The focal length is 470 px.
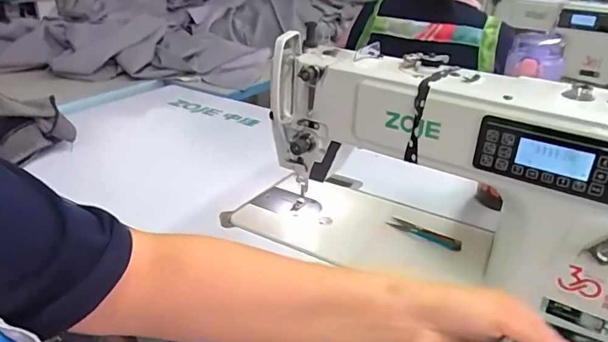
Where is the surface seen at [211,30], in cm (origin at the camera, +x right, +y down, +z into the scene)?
(-27.6, -42.0, 142.6)

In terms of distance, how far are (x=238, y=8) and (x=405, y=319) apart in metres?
1.351

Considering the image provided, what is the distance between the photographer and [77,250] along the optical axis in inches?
11.36

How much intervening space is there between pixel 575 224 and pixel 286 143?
332mm

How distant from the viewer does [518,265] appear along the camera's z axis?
18.51 inches

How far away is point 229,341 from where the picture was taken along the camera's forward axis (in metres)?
0.342

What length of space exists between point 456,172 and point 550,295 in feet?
0.498

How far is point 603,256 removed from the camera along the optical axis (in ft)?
1.327

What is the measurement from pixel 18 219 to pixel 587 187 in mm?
427

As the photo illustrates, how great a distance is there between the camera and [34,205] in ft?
0.938

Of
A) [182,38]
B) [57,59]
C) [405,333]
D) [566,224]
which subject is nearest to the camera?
[405,333]

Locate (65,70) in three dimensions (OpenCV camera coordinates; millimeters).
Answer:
(-549, -232, 1108)

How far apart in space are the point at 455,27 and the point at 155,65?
694 millimetres

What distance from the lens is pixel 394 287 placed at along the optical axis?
32.9 centimetres

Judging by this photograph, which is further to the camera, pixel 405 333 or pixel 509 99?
pixel 509 99

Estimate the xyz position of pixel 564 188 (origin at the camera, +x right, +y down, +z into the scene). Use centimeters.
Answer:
(23.3, 1.6, 41.0)

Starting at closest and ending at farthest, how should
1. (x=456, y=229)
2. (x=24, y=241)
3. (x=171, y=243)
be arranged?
(x=24, y=241)
(x=171, y=243)
(x=456, y=229)

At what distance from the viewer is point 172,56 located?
1149mm

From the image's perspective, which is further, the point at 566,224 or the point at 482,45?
the point at 482,45

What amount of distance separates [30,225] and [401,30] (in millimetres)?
867

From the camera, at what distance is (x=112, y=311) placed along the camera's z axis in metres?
0.334

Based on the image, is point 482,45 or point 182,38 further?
point 182,38

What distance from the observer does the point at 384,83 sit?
48.3 centimetres
